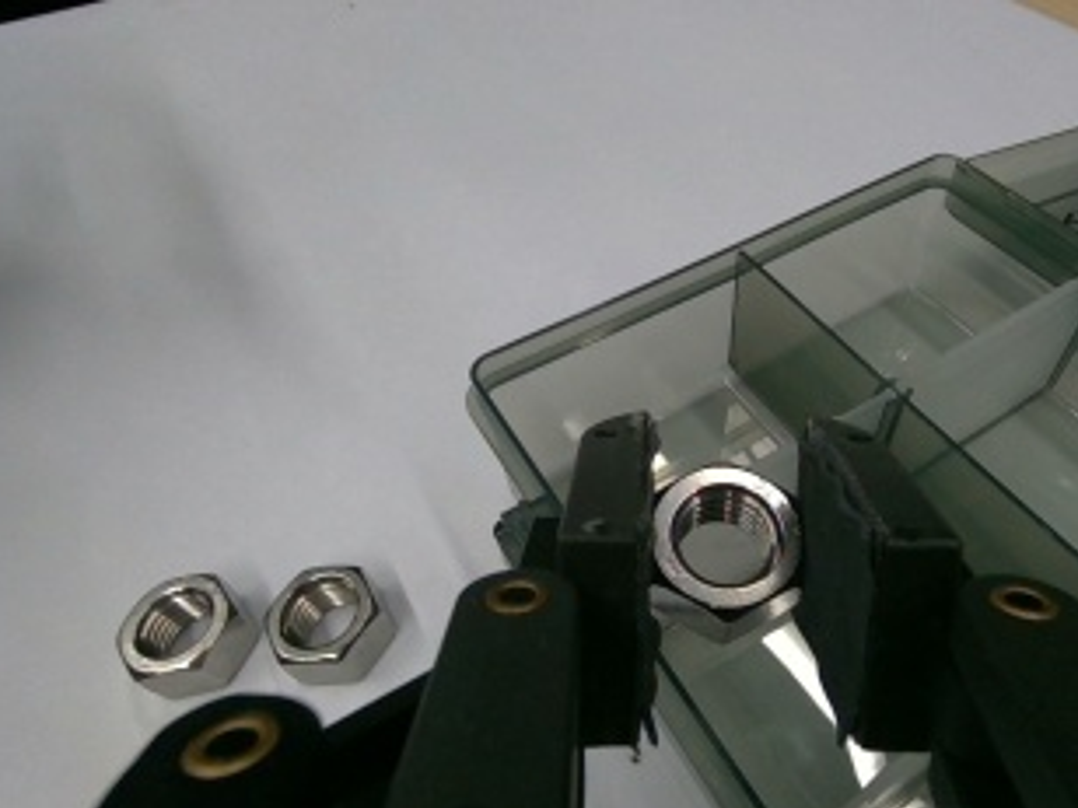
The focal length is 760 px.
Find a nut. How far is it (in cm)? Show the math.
Position in the image: (190, 638)
Edge pixels: (144, 597), (228, 681)
Apparent size = sqrt((228 - 144)**2 + (681 - 597)**2) = 119 px
Actual size ~ 2.4 cm
Depth = focal length * actual size / apparent size = 760 * 2.4 / 119 = 15.3 cm
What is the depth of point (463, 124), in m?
0.27
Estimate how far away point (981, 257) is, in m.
0.19
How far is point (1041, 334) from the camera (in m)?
0.16
